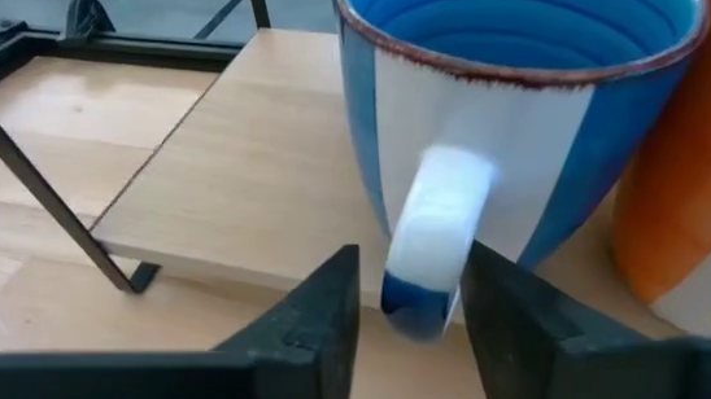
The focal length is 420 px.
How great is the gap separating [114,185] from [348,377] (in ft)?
0.834

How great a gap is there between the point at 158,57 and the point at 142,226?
0.764 ft

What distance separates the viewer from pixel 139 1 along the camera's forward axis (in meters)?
2.619

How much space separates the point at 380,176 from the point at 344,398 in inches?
2.44

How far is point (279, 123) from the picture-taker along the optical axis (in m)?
0.242

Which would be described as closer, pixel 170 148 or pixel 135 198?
pixel 135 198

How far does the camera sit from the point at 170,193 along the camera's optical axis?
208 mm

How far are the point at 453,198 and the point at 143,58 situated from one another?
37.2cm

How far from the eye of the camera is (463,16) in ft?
0.515

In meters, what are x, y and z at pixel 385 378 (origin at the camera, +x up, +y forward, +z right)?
(-0.079, 0.185, 0.013)

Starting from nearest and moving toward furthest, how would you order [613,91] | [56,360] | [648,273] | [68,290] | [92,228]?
[56,360]
[613,91]
[648,273]
[92,228]
[68,290]

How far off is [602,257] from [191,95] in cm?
30.9

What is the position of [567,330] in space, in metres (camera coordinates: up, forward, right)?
(-0.020, 0.062, 0.032)

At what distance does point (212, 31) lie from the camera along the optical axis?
88.23 inches

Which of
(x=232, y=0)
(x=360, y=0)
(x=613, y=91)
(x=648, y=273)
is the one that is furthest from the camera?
(x=232, y=0)

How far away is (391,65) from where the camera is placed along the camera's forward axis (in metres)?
0.092

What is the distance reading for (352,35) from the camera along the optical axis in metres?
0.101

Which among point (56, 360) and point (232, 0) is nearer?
point (56, 360)

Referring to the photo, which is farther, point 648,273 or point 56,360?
point 648,273

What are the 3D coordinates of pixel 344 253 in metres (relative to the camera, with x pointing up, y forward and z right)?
(-0.012, 0.096, -0.002)

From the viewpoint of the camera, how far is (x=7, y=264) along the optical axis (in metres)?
0.241

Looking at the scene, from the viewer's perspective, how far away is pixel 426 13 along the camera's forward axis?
0.153 m

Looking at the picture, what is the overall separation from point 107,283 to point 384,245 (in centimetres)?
15.4
